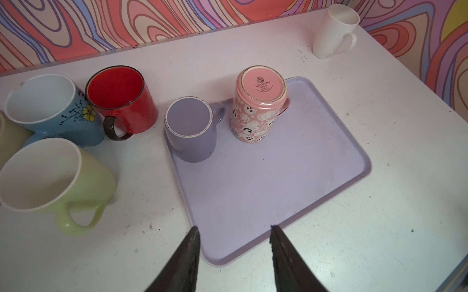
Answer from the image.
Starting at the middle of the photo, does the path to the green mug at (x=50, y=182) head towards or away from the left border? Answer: Towards.
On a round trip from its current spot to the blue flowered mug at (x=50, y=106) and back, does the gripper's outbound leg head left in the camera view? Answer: Yes.
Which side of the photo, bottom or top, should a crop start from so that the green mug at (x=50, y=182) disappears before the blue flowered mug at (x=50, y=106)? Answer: Bottom.
